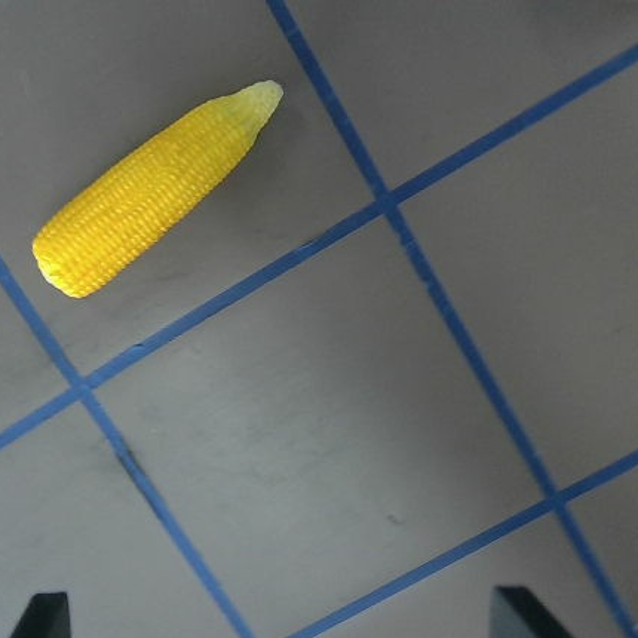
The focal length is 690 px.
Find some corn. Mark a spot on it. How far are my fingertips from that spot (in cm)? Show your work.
Where the fingertips would meet: pixel (273, 604), depth ≈ 16.0 cm
Corn: pixel (125, 211), depth ≈ 40.7 cm
Ahead = object depth − fingertip depth = 40.7 − 16.0 = 24.7 cm
Right of the fingertips ≈ -7.0 cm
Down from the fingertips ≈ -14.4 cm
Total distance = √(ahead² + right² + down²) = √(24.7² + (-7.0)² + (-14.4)²) = 29.4 cm
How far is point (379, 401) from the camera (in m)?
0.469
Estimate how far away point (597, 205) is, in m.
0.445
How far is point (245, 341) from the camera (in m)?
0.462
